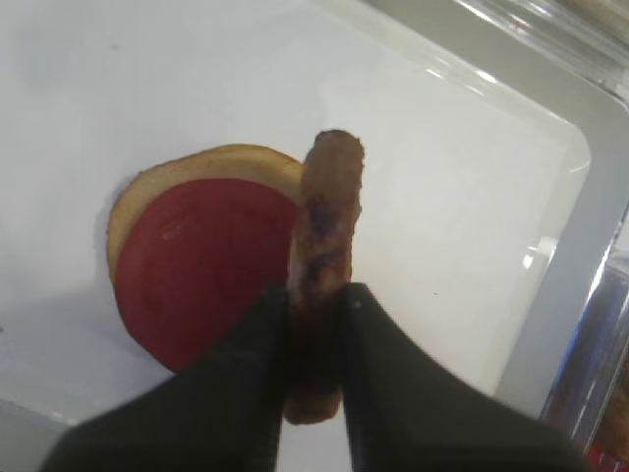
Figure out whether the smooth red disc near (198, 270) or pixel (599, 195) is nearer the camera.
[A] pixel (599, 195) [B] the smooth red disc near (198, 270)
B
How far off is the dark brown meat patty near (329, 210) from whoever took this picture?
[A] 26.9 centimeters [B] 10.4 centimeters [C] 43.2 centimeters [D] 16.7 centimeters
B
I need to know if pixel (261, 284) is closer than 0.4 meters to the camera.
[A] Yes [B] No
A
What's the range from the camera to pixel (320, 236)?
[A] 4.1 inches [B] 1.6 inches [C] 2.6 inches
A
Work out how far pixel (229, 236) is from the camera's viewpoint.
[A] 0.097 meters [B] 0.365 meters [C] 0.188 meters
C
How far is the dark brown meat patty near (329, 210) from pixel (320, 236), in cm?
0.6 centimeters.
